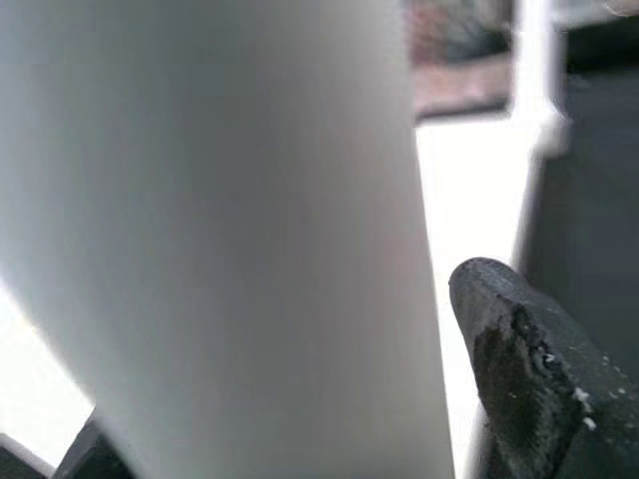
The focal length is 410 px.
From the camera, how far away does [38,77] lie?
0.062 meters

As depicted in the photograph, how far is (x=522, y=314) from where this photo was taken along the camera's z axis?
2.49 inches

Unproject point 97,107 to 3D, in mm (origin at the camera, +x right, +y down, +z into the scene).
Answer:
(-31, -17, 57)

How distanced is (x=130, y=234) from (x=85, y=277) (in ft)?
0.052

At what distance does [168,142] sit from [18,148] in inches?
1.09

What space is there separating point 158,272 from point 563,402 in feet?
0.196

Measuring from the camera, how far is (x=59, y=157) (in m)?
0.062

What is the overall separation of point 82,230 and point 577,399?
0.250 feet

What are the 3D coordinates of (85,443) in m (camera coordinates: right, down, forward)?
(-0.034, 0.031, 0.060)

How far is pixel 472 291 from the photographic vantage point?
80 mm

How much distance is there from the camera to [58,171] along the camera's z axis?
6.3 centimetres

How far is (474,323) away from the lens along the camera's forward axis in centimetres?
7.8

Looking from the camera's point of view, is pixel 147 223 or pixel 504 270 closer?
pixel 147 223

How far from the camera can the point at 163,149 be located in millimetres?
58

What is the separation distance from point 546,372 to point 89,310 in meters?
0.072

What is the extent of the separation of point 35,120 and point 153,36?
2.3 centimetres

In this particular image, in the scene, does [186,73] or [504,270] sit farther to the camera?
[504,270]

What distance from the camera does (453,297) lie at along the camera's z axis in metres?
0.090

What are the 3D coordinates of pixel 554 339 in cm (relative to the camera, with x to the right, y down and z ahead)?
(3.4, 1.6, 5.8)

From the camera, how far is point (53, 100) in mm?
59
